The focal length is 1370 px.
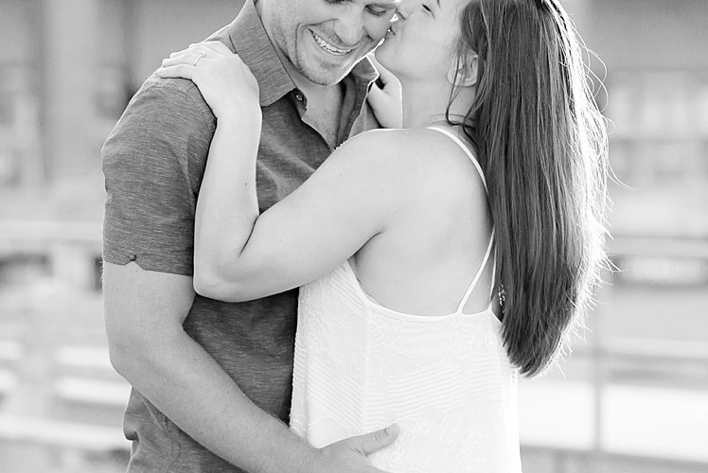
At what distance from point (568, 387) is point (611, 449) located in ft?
4.39

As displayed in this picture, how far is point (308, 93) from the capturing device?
215 centimetres

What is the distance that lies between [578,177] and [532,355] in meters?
0.27

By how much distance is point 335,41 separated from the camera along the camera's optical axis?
205 centimetres

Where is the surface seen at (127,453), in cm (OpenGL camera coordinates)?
(-83, -79, -501)

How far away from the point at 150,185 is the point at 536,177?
1.77 feet

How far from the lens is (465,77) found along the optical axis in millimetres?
1969

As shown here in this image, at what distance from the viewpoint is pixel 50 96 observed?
19.5m

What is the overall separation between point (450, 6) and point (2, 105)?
22637 mm

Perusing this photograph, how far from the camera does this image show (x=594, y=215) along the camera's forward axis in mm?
2082

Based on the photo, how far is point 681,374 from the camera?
25.9 ft

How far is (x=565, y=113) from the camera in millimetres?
1953

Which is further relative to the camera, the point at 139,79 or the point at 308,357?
the point at 139,79

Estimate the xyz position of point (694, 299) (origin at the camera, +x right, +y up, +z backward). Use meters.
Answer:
(4.20, -0.77, -17.41)

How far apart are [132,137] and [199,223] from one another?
162mm

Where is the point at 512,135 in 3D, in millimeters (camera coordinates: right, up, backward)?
(220, 141, -1923)

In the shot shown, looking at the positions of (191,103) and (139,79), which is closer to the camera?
(191,103)

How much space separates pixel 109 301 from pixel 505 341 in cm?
58

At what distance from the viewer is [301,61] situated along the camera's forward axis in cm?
207

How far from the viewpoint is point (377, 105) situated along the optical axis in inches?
92.3
